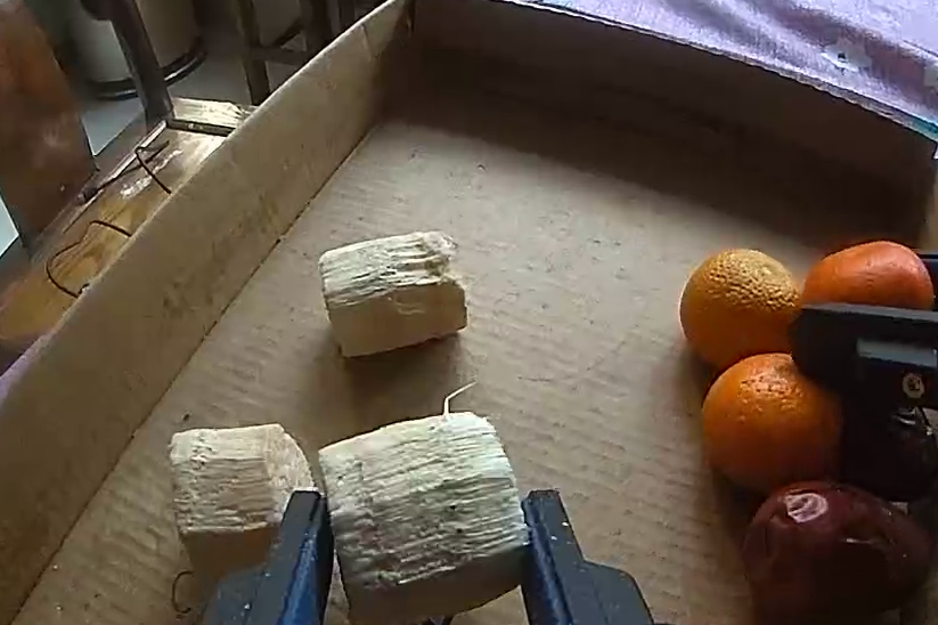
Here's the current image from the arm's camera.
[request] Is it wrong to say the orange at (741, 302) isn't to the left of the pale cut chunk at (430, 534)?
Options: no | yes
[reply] no
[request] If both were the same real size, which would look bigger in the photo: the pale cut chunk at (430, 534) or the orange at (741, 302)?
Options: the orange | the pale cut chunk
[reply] the pale cut chunk
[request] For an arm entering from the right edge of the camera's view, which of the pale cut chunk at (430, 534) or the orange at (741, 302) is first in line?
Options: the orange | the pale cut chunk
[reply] the orange
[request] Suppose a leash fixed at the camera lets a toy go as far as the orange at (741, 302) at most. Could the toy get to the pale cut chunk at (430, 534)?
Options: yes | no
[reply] yes
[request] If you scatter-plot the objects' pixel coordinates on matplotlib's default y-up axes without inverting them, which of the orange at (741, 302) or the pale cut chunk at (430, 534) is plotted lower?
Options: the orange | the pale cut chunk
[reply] the orange
